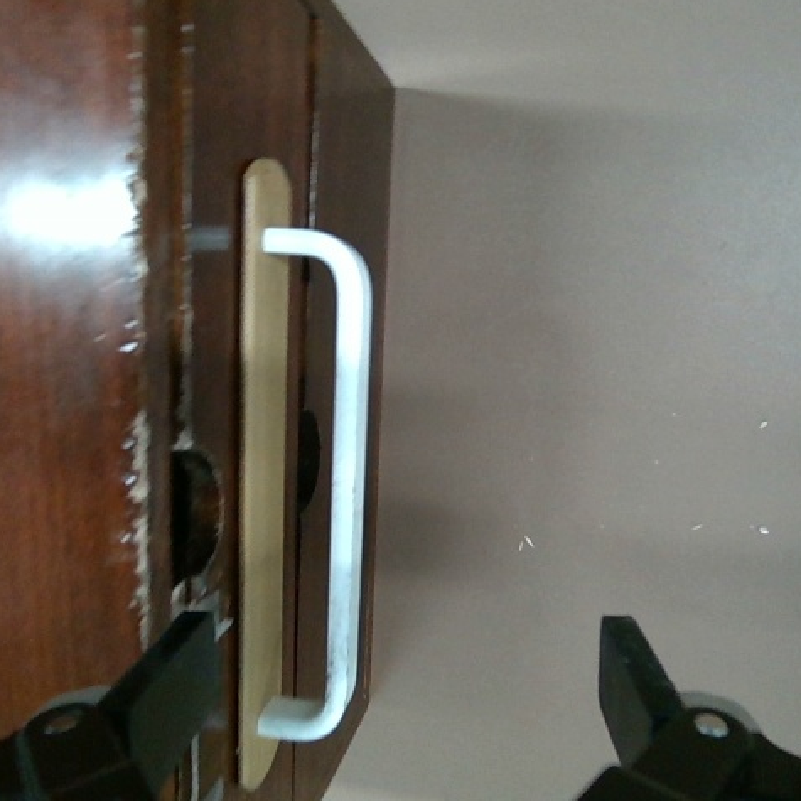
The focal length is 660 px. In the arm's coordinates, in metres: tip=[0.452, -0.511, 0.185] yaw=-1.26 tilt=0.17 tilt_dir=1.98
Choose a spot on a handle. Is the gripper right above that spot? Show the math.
Handle: pixel (292, 717)
Spot straight below the gripper: (491, 480)
Gap right in the image ≈ -0.050 m
Gap up in the image ≈ -0.047 m
Image right, in the arm's axes = (cos(yaw), sin(yaw)) = (cos(-1.26), sin(-1.26)) = (0.306, -0.952)
Image up, in the arm's axes = (-sin(yaw), cos(yaw)) = (0.952, 0.306)
Move = gap right × image right + gap up × image up = -0.050 × (0.306, -0.952) + (-0.047) × (0.952, 0.306) = (-0.060, 0.033) m
Target = tip + move = (0.452, -0.511) + (-0.060, 0.033) = (0.392, -0.478) m
Distance to move = √((-0.060)² + 0.033²) = 0.068 m
Lined up (within 0.02 m)? 0.068 ≥ 0.02, so no
